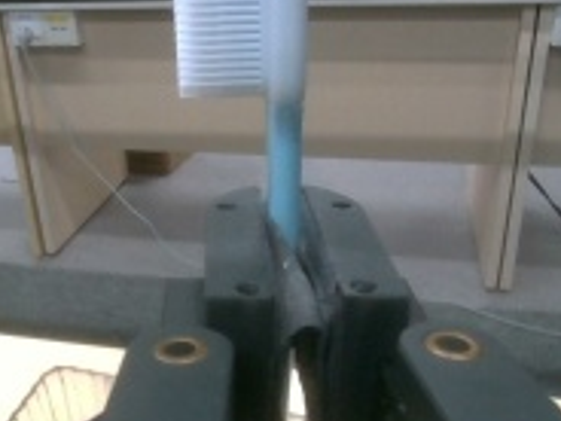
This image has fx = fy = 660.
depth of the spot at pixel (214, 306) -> 0.079 m
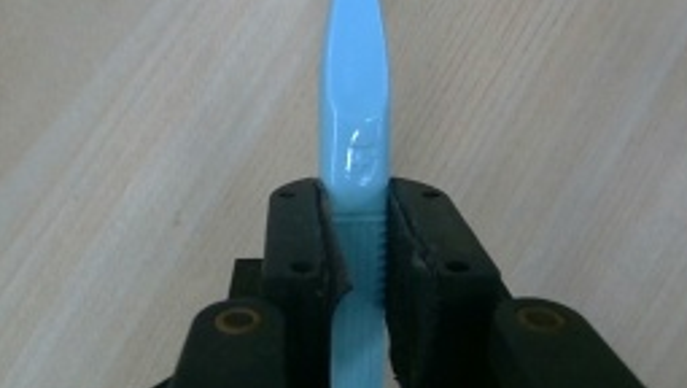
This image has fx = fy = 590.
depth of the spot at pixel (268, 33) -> 0.145 m
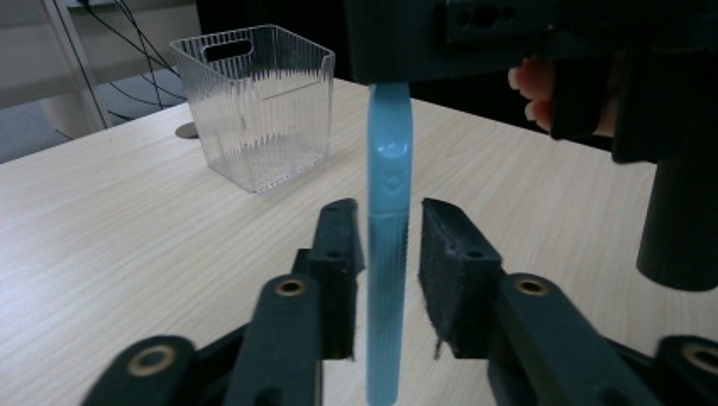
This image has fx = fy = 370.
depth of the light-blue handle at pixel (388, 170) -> 0.085 m
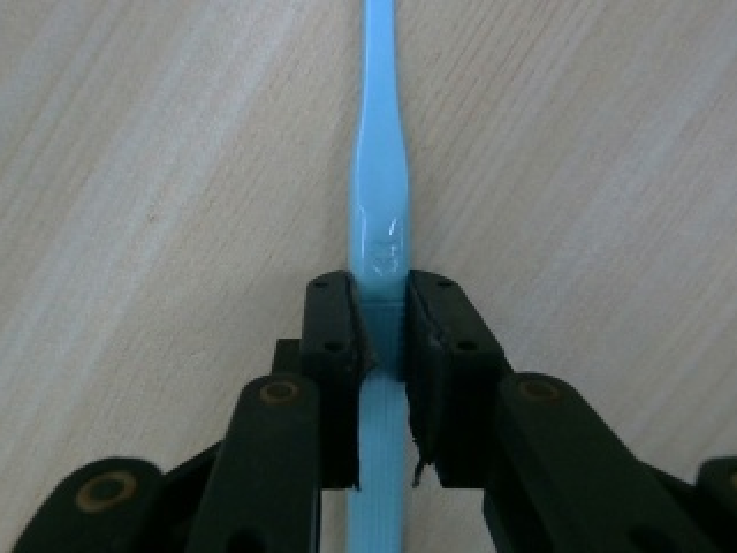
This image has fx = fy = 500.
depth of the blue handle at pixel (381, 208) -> 0.092 m
